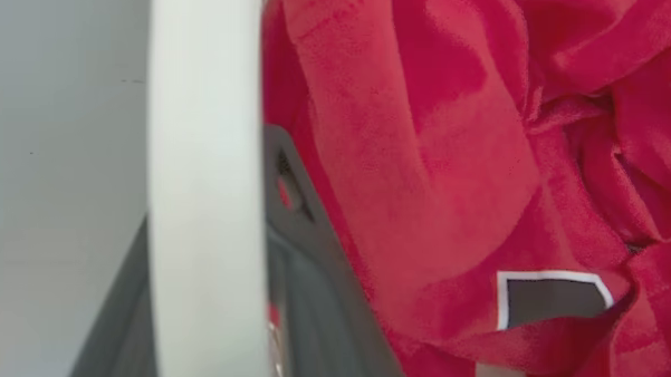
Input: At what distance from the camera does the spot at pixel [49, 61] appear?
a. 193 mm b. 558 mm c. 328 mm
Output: a. 193 mm
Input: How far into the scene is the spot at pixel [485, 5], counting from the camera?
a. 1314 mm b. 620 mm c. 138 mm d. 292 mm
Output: c. 138 mm
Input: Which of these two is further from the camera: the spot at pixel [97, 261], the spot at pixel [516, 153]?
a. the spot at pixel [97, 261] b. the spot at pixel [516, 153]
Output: a. the spot at pixel [97, 261]
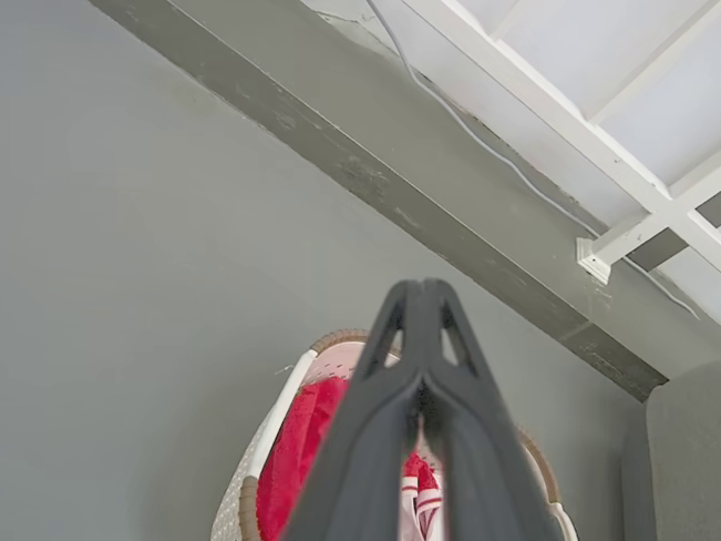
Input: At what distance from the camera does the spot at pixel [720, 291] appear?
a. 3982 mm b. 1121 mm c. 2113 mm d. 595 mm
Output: b. 1121 mm
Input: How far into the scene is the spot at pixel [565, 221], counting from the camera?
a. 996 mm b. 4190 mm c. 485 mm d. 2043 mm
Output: a. 996 mm
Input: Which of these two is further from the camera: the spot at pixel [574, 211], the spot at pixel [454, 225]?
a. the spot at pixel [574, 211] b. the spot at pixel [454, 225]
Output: a. the spot at pixel [574, 211]
